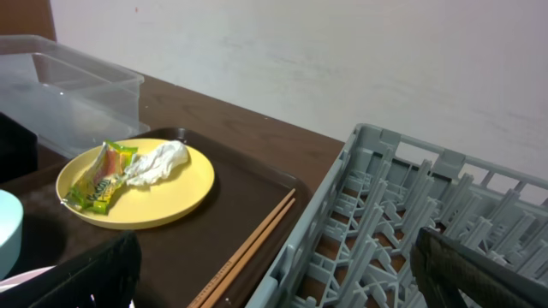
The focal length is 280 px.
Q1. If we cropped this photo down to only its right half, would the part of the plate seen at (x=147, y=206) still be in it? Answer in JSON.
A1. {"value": "no"}

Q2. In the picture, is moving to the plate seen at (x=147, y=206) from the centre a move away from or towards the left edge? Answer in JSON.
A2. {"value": "towards"}

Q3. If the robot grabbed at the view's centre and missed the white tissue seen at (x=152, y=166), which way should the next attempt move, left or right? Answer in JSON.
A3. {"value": "left"}

